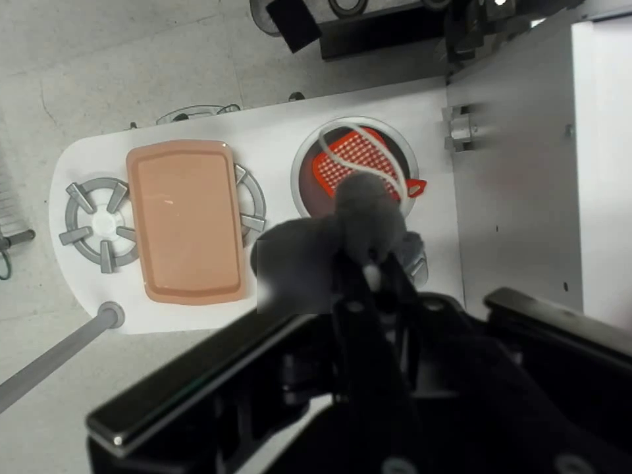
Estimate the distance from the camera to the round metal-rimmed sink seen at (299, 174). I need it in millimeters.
640
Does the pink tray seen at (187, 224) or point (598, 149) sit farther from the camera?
pink tray seen at (187, 224)
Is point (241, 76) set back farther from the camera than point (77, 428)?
No.
